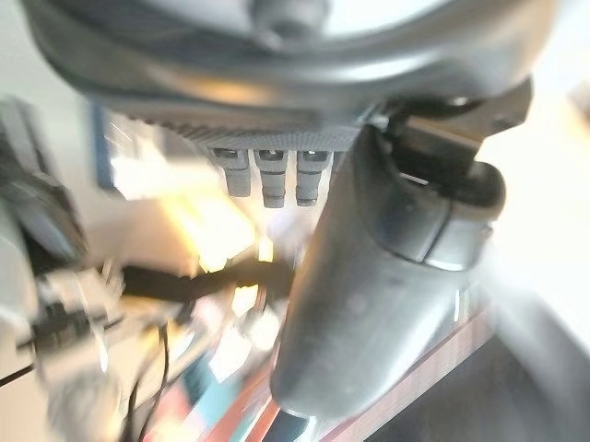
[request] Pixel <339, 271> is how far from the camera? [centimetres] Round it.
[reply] 6 cm
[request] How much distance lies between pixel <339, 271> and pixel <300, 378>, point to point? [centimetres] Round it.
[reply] 4 cm
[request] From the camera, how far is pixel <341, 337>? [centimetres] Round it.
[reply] 7 cm
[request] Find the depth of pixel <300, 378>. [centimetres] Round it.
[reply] 9 cm
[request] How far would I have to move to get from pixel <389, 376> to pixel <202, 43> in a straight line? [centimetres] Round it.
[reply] 9 cm
